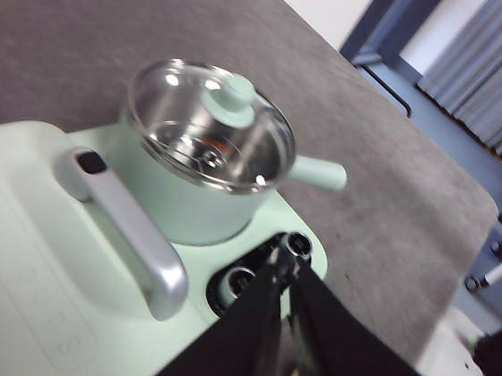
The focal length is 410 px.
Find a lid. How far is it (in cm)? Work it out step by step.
Location: (202, 120)
Edge pixels: (128, 105), (294, 148)
Apparent span = √((294 − 128)² + (148 − 105)²) = 171 px
Physical span ≈ 15.1 cm
Distance from the camera = focal length × physical span / apparent span = 410 × 15.1 / 171 = 36.2 cm
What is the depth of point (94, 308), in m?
0.266
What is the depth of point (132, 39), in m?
0.632
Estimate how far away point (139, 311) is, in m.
0.279
